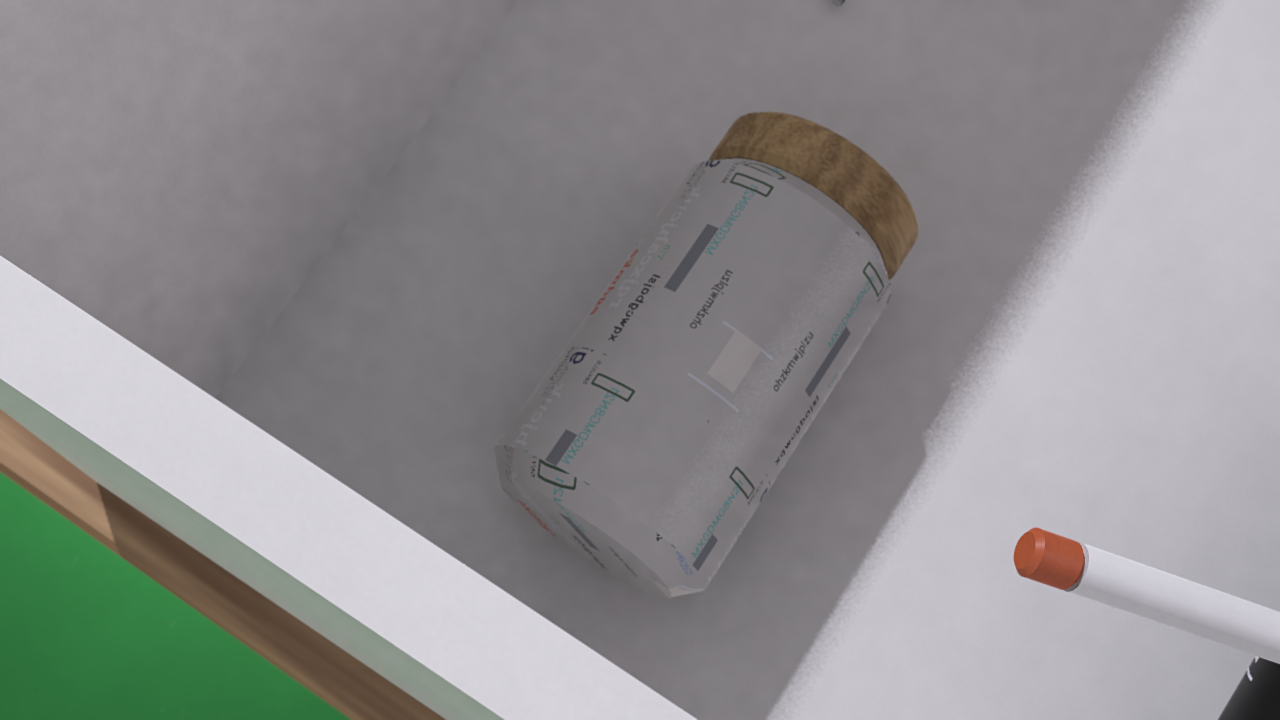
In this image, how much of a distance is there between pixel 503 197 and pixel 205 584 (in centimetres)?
13.0

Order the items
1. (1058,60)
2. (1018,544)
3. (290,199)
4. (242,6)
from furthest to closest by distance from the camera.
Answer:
(1058,60) → (290,199) → (242,6) → (1018,544)

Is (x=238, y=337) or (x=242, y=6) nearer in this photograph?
(x=242, y=6)

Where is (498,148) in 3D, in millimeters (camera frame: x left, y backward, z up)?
(40, -444, 59)

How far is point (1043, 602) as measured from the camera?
417mm

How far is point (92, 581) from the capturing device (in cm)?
109.0

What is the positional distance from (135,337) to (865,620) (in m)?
0.195

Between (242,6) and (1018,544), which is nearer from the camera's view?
(1018,544)

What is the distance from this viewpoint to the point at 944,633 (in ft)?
1.355

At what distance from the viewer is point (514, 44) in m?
0.453

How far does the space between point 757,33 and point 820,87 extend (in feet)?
0.080

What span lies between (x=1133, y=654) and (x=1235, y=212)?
0.429ft

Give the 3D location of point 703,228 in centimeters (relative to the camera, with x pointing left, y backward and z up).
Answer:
(-1.5, -38.0, 3.1)

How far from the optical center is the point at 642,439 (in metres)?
0.360

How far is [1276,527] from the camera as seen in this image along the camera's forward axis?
16.76 inches

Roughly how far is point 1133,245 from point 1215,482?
70mm

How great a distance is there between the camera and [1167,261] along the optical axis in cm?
44.6

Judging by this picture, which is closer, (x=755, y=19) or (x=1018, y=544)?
(x=1018, y=544)

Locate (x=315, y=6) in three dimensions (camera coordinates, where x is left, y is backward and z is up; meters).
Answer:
(0.069, -0.337, 0.075)

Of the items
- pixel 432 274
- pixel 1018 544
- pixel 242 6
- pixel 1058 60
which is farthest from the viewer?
pixel 1058 60

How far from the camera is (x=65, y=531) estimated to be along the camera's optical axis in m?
1.098

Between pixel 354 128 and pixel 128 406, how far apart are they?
8.30 inches

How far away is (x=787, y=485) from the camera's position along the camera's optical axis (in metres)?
0.422
